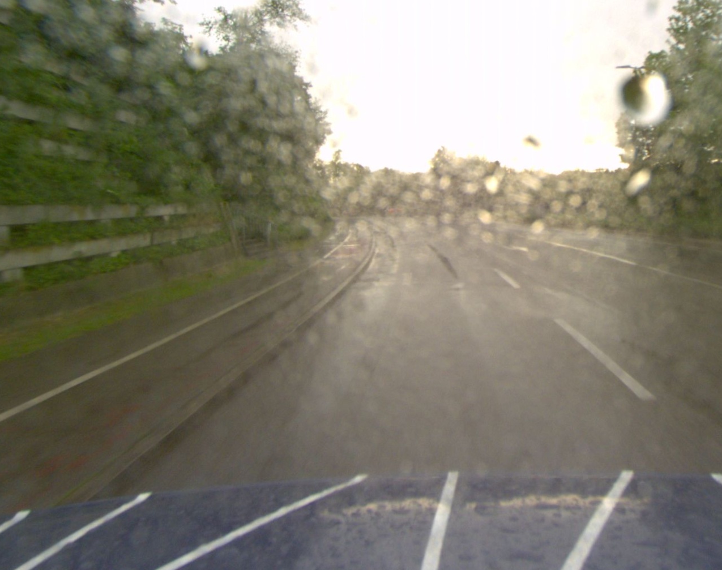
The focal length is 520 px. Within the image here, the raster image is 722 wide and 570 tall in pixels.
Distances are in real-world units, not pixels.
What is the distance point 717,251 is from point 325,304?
1094cm

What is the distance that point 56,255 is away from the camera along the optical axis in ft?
28.5

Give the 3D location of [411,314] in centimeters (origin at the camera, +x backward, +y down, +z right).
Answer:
(-849, 45, 91)

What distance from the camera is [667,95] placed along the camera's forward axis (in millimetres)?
18918

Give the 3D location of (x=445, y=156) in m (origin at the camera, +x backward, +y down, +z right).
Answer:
(-66.93, -17.22, 11.78)

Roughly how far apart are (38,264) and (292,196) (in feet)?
68.0

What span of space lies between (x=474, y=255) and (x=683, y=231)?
9299 millimetres

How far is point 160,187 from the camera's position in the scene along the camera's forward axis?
489 inches

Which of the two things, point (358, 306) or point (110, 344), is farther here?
point (358, 306)

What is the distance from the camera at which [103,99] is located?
35.5ft

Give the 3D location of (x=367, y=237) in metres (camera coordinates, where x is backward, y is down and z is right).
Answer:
(-27.80, -2.59, 0.62)

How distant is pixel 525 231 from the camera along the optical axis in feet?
79.6

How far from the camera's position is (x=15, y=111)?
8.96 m

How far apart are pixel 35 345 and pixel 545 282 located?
26.5 ft

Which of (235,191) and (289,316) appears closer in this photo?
(289,316)

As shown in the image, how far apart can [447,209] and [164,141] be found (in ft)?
178

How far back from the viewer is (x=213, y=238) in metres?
15.2

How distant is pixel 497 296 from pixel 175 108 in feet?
34.1

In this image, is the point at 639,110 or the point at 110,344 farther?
the point at 639,110

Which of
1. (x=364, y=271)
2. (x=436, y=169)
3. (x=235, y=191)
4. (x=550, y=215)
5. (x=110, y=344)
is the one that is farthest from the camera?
(x=436, y=169)

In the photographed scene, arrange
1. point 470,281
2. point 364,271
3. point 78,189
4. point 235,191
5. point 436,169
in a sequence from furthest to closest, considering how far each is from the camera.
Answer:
point 436,169 > point 235,191 > point 364,271 > point 470,281 > point 78,189

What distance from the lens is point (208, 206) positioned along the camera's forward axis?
15.1m

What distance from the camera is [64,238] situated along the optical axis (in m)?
9.13
